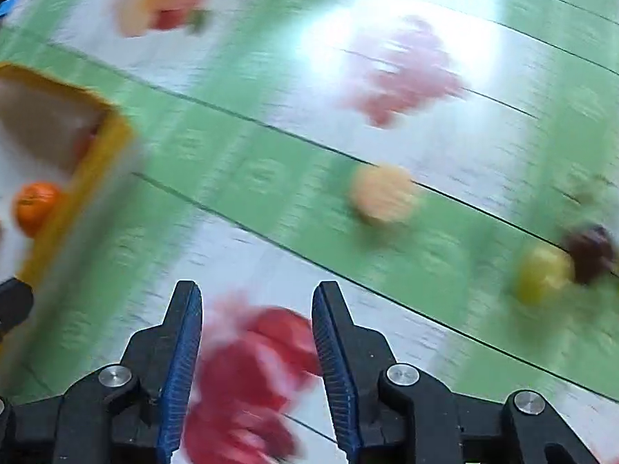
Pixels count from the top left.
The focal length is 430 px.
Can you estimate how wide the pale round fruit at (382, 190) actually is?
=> Approximately 3.1 centimeters.
